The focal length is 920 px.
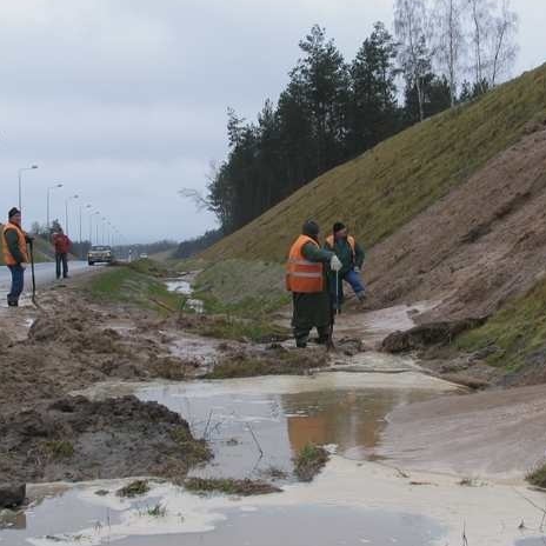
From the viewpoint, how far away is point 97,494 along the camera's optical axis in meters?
5.97

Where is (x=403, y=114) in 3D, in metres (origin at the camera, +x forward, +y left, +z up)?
(75.44, -10.56, 12.85)

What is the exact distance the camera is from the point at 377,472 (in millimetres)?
6539

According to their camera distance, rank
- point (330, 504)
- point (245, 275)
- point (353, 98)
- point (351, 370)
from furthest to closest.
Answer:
point (353, 98) > point (245, 275) > point (351, 370) > point (330, 504)

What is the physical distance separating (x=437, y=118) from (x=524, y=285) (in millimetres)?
29170

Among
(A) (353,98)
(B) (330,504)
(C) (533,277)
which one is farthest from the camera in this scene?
(A) (353,98)

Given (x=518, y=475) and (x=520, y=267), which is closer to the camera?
(x=518, y=475)

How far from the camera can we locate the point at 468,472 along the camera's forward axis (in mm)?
6423

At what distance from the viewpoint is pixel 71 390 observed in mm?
10304

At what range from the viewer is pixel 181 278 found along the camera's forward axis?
52592 mm

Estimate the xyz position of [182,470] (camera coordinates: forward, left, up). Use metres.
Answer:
(6.72, 0.66, -1.45)

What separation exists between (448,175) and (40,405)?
22.7m

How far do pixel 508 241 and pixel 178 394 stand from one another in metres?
10.4

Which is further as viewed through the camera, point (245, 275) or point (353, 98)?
point (353, 98)

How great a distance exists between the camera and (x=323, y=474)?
651 cm

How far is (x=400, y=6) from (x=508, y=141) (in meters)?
43.3

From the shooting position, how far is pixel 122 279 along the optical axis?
3230 cm

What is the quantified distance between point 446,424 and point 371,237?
70.1ft

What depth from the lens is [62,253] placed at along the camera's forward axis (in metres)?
30.9

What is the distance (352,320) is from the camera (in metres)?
19.2

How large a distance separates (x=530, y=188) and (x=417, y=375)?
10.7m

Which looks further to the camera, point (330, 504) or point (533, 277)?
point (533, 277)

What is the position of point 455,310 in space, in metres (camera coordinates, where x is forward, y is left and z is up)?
(16.19, -3.21, -0.65)
